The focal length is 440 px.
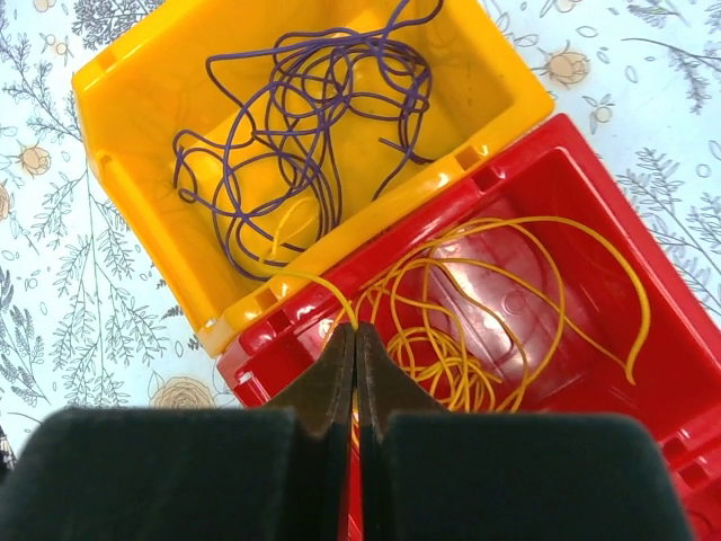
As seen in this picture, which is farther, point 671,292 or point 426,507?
point 671,292

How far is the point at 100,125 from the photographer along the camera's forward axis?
0.190m

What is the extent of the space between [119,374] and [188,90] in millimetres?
166

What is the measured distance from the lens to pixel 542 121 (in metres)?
0.151

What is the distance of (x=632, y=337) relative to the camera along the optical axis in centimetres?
17.6

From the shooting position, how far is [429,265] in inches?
8.77

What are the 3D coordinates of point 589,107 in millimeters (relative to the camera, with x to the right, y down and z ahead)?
(116, -85, 221)

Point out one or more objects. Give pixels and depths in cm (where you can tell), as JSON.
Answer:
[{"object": "purple cables", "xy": [305, 102]}, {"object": "yellow strand", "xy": [343, 300]}, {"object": "red bin", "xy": [563, 169], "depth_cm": 15.2}, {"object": "yellow cables", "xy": [508, 282]}, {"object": "yellow bin", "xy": [123, 79], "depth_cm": 17.5}]

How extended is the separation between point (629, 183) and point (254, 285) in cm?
20.1

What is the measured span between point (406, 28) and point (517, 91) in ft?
0.261

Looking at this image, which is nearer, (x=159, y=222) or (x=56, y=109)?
(x=159, y=222)

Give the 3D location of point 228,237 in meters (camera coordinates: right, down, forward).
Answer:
(-0.071, -0.020, 0.236)

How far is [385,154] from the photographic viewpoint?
9.13 inches

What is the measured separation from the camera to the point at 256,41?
199mm

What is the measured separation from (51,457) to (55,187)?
0.287 metres

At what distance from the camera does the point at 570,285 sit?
21.5 centimetres

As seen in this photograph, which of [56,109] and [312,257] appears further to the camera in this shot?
[56,109]

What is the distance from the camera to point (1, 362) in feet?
0.879
